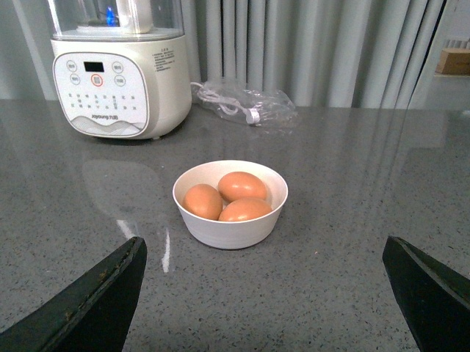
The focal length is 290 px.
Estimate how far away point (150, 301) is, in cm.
23.7
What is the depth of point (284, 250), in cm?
28.9
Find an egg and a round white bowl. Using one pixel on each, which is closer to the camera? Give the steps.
Egg: at (241, 187), depth ≈ 32.1 cm
Round white bowl: at (231, 231), depth ≈ 26.2 cm
Depths: 26.2 < 32.1
Closer to the camera: round white bowl
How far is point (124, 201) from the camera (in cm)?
36.1
